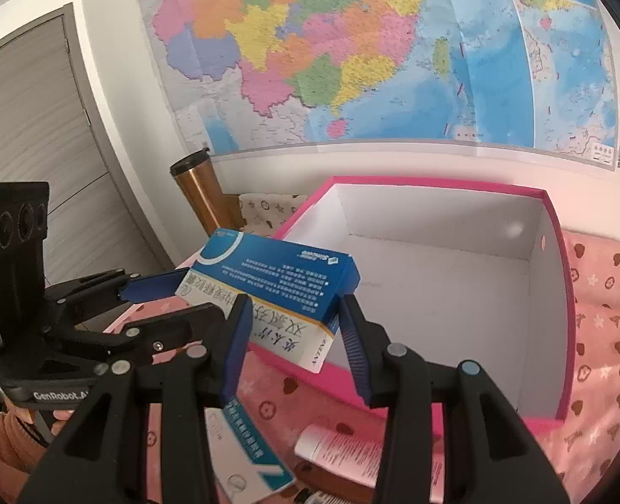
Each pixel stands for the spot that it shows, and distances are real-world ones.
(1) Can you measure pixel (329, 19) to pixel (216, 151)? A rough figure will do. Reply in plain English.
Solution: Straight line: 0.42 m.
(2) Can you measure pixel (210, 179) to pixel (504, 305)? A rough figure will do. Reply in plain English.
Solution: Straight line: 0.50 m.
(3) Can you measure pixel (275, 36) to pixel (424, 92)? A rough figure will do. Reply in plain English.
Solution: Straight line: 0.23 m.
(4) Is pixel (174, 198) or pixel (210, 179) the nearer one? Reply in plain English.
Solution: Pixel (210, 179) is nearer the lens.
